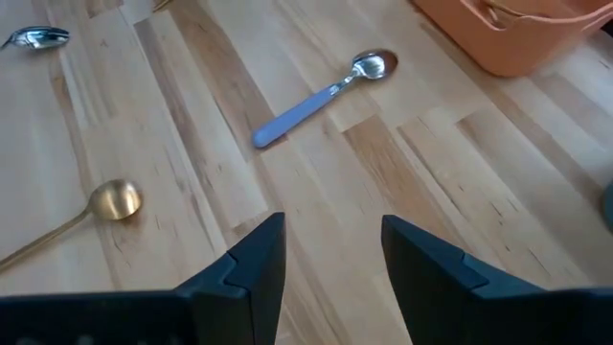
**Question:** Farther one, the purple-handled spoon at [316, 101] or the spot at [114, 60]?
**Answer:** the spot at [114, 60]

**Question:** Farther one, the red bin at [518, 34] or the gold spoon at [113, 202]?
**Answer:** the gold spoon

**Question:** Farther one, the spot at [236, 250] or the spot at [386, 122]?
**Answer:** the spot at [386, 122]

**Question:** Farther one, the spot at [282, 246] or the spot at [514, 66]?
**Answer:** the spot at [514, 66]

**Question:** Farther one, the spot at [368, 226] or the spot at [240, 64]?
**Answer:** the spot at [240, 64]

